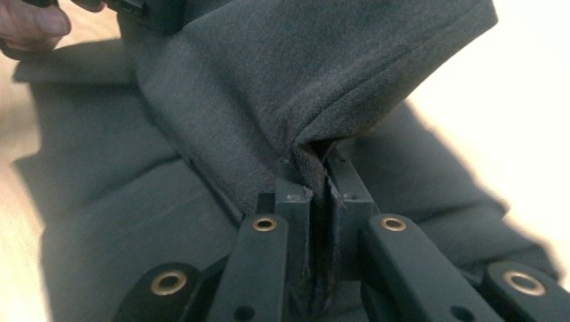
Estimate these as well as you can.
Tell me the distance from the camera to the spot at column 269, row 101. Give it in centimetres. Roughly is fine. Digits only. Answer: 12
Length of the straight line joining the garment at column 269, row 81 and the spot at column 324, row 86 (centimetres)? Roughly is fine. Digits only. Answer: 3
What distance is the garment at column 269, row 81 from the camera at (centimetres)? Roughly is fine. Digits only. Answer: 11
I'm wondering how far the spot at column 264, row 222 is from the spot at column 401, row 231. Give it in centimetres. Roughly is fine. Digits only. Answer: 3
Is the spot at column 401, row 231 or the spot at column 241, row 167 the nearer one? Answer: spot at column 401, row 231
